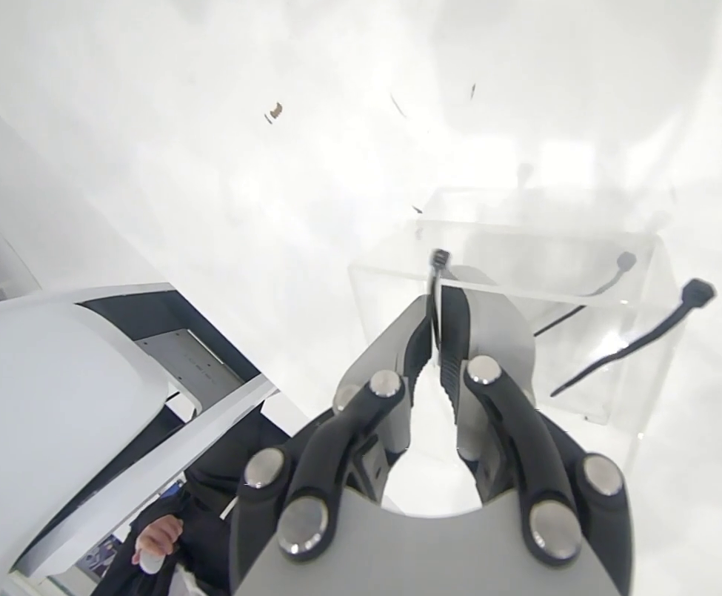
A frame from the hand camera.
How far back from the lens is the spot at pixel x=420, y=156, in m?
0.119 m

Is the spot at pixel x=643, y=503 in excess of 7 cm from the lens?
yes

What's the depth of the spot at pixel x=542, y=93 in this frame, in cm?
8.6 cm

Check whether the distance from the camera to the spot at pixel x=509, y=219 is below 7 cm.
no

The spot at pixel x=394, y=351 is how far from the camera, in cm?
9.5 cm

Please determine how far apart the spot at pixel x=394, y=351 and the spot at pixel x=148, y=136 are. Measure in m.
0.203 m

